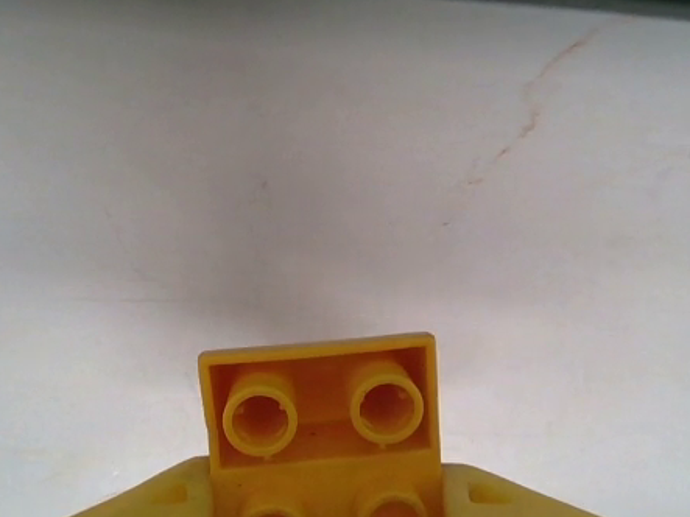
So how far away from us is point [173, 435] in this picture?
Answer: 14.4 centimeters
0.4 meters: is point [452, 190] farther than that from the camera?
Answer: no
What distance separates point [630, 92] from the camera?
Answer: 15.1 centimeters
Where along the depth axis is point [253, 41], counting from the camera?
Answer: 13.9 centimeters
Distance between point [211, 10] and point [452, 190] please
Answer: 6.9 centimeters
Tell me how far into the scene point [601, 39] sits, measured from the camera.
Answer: 14.9 centimeters
